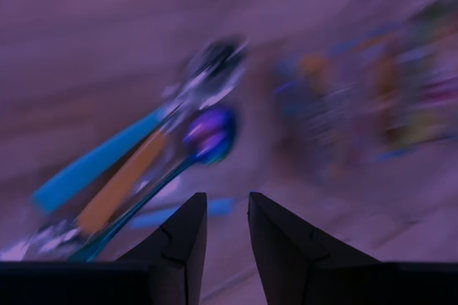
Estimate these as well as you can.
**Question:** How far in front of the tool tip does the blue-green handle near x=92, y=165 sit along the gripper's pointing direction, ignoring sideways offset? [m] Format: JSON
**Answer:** {"result_m": 0.093}

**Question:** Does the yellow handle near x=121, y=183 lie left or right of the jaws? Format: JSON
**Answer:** {"result": "left"}

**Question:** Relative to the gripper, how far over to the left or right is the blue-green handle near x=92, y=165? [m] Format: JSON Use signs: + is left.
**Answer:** {"left_m": 0.094}

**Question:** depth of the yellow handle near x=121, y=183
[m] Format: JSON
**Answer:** {"result_m": 0.210}

